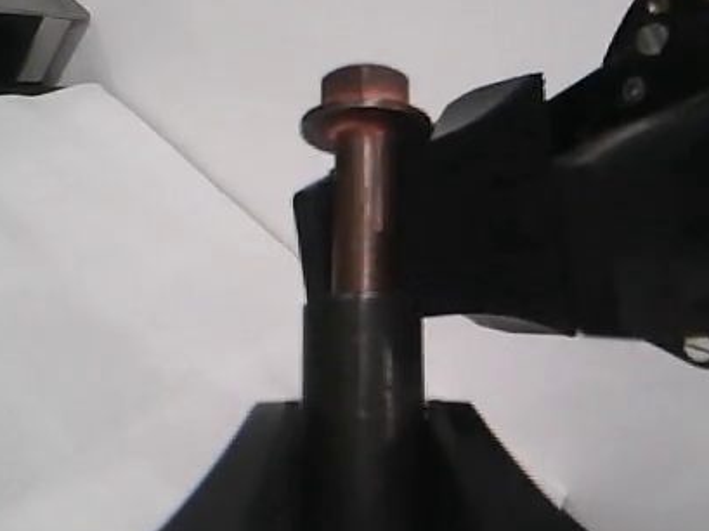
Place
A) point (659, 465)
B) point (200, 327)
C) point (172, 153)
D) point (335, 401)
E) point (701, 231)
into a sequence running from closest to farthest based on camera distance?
point (335, 401) → point (701, 231) → point (200, 327) → point (659, 465) → point (172, 153)

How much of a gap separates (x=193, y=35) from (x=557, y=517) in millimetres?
732

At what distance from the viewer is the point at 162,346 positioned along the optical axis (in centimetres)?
57.3

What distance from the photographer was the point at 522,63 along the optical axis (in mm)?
666

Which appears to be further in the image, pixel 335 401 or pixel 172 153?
pixel 172 153

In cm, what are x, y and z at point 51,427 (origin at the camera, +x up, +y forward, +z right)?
(-8.7, 46.5, -16.3)

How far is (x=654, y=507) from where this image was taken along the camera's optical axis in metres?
0.71

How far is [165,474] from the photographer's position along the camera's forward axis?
1.604 ft

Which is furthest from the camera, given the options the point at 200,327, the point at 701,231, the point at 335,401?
the point at 200,327

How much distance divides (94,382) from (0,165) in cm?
20.5

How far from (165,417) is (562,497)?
14.75 inches

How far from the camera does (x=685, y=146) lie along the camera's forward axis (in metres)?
0.14

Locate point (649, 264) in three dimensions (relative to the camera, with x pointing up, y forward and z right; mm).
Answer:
(0, 138, 47)

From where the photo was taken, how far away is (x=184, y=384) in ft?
1.83

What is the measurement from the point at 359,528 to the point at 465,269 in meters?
0.07

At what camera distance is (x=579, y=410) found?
0.71 meters

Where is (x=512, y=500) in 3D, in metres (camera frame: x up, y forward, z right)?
(-0.024, 0.088, 0.016)

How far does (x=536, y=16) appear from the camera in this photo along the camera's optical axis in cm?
65.3

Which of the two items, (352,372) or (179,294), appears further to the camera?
(179,294)

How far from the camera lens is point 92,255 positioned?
0.60 m

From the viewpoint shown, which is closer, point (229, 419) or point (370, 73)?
point (370, 73)

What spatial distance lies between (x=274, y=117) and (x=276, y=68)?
0.04 metres

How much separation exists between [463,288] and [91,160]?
1.943 feet
